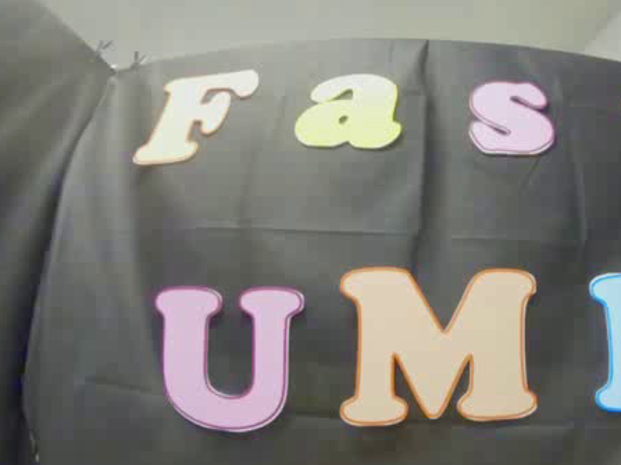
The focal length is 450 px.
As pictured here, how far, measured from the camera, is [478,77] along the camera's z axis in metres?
0.992

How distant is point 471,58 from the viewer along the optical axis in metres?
1.024

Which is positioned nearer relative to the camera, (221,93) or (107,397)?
(107,397)

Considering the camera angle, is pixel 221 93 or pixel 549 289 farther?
pixel 221 93

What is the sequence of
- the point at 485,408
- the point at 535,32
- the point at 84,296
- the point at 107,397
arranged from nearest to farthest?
the point at 485,408, the point at 107,397, the point at 84,296, the point at 535,32

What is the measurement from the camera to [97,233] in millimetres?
988

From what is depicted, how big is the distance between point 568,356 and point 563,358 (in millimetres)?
13

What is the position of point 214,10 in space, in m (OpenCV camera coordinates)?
(-0.564, -1.334, 2.070)

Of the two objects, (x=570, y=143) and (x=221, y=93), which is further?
(x=221, y=93)

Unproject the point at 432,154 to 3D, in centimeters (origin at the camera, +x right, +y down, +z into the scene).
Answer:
(24.4, -19.1, 91.3)

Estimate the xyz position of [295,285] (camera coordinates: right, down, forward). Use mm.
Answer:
(-30, 111, 847)

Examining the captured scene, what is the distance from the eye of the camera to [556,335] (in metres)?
0.713

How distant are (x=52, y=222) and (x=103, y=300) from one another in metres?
0.329

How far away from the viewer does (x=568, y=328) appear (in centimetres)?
71.3

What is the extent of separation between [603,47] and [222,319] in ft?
7.700

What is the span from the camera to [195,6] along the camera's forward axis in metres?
2.038

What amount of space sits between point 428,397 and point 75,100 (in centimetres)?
130.6

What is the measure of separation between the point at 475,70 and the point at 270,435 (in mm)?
1028

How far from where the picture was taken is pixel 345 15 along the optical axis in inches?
82.84

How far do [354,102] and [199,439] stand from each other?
0.862 m

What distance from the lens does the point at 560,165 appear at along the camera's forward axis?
0.849 metres

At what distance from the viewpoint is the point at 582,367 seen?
0.677 meters

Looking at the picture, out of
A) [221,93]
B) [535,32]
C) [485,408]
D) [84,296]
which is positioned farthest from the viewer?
[535,32]
